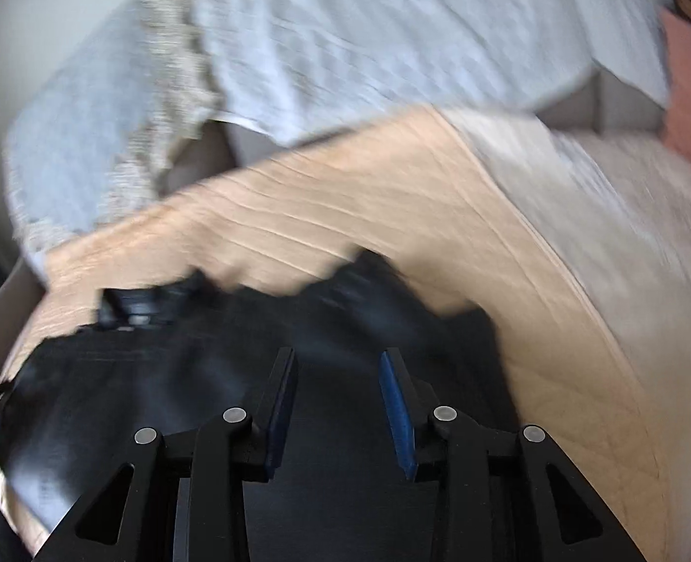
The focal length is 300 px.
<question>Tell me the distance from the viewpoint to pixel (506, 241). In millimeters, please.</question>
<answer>Its depth is about 208mm.</answer>
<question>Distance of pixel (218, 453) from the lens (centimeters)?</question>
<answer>I'd estimate 5.9cm.</answer>
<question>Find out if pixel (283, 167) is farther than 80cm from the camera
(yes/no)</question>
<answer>No.</answer>
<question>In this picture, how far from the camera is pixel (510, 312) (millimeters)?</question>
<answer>The camera is 173mm from pixel (510, 312).</answer>
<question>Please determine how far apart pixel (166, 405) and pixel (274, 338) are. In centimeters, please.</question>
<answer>Straight line: 9.2cm.</answer>
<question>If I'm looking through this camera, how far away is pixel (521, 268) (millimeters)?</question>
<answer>Looks like 190mm.</answer>
